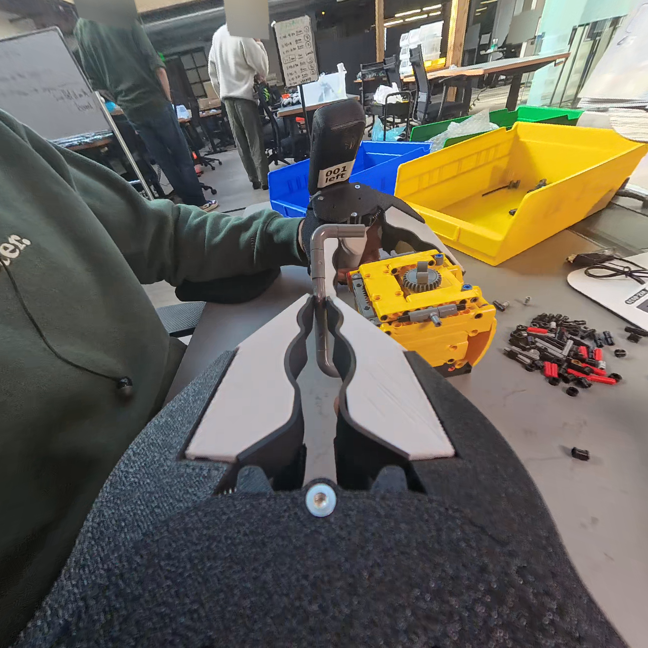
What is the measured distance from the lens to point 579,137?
44.4cm

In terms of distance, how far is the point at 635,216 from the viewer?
1.379 feet

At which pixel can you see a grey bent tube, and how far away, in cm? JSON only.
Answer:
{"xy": [319, 252], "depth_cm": 14.7}

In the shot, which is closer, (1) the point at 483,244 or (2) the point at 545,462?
(2) the point at 545,462

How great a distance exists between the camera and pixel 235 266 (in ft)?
1.36

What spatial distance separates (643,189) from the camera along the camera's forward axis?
1.580 feet

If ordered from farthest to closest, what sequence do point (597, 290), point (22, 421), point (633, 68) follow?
point (597, 290), point (633, 68), point (22, 421)

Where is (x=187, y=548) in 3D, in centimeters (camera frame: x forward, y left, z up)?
(4.5, 2.3, -3.7)

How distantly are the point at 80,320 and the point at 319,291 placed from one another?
23.0 cm

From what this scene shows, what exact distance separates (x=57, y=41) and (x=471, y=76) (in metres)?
3.50

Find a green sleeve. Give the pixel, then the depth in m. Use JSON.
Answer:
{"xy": [140, 238], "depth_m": 0.367}

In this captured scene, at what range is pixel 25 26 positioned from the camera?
13.625ft

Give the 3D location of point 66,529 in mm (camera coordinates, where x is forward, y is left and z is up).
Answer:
(198, 187, -149)

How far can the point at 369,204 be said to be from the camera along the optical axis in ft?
0.95

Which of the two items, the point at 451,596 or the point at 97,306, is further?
the point at 97,306

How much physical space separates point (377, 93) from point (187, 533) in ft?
9.35

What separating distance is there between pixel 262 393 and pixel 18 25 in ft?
24.84

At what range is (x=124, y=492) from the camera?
0.184 feet

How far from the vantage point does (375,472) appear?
73mm
